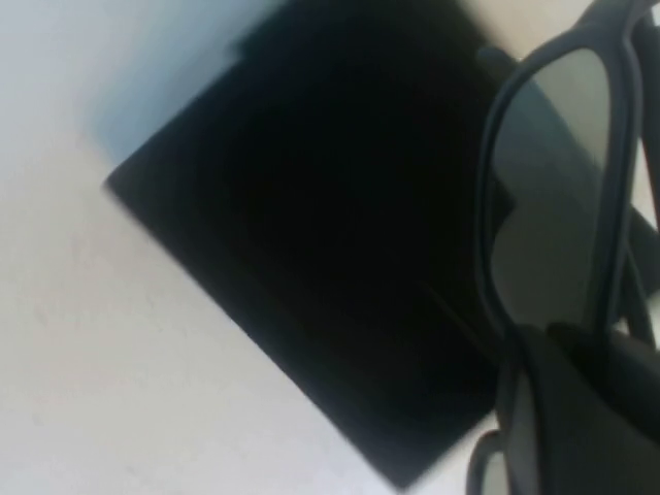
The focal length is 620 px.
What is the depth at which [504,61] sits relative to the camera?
9.03 inches

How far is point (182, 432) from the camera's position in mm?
271

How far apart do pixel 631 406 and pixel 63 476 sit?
0.838 ft

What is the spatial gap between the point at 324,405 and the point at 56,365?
0.120 m

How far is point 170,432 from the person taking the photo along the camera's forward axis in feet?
0.890

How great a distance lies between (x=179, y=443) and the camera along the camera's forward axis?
0.890 ft

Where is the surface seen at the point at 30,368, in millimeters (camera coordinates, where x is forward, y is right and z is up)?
(275, -130, -47)

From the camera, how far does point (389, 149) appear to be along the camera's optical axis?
0.234 m

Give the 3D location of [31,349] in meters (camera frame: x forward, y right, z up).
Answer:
(0.274, -0.129, -0.038)

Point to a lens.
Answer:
[563, 175]

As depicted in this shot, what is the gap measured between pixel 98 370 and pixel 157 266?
0.053m

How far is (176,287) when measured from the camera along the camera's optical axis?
0.264 m

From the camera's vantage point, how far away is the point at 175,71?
0.839 ft

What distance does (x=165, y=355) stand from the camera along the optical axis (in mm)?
268

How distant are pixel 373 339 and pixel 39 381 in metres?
0.149
